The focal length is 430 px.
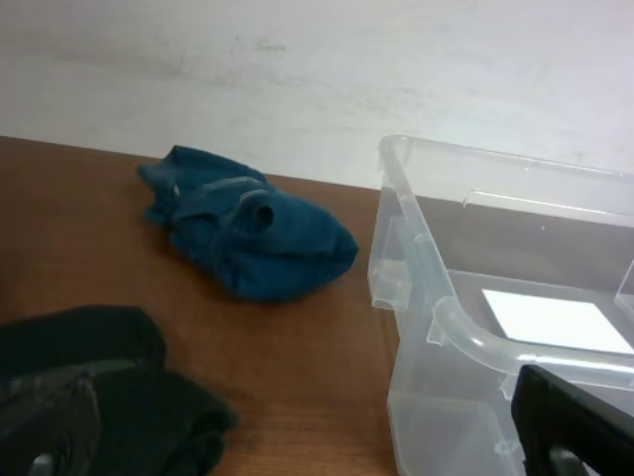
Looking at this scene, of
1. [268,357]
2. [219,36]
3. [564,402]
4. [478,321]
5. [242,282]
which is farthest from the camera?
[219,36]

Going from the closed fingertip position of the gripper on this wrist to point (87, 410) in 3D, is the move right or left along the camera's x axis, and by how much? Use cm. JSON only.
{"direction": "left", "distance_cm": 4.7}

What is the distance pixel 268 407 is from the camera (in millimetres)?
289

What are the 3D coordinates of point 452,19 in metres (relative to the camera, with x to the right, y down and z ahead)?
(0.167, -0.270, 0.529)

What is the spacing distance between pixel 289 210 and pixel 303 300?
0.086 m

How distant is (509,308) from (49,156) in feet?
1.956

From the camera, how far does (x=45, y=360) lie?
0.248 meters

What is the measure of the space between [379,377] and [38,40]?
58.1 cm

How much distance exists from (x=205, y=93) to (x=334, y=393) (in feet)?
1.430

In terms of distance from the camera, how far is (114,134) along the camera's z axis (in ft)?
1.973

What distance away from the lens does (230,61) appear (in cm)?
55.3

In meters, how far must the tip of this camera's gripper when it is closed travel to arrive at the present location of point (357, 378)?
0.242

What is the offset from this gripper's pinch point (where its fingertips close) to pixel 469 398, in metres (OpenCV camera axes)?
(0.074, 0.042, 0.107)

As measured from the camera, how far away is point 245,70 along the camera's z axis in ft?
1.833

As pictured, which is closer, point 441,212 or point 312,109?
point 441,212

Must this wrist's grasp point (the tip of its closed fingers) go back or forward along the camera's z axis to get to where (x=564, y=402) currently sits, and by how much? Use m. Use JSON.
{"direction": "back", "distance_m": 0.018}

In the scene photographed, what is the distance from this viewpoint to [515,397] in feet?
0.314

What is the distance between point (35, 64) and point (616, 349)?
29.25 inches

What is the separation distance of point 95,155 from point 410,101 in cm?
44.0

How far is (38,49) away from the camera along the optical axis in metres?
0.545

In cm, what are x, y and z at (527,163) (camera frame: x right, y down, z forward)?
(19.4, -6.9, 39.7)

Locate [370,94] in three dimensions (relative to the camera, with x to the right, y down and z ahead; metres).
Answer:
(0.071, -0.192, 0.575)

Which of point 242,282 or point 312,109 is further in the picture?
point 312,109

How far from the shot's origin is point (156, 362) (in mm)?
269

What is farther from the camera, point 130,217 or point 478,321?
point 130,217

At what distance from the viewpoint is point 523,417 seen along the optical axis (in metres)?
0.092

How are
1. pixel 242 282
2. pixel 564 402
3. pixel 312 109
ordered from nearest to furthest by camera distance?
pixel 564 402
pixel 242 282
pixel 312 109
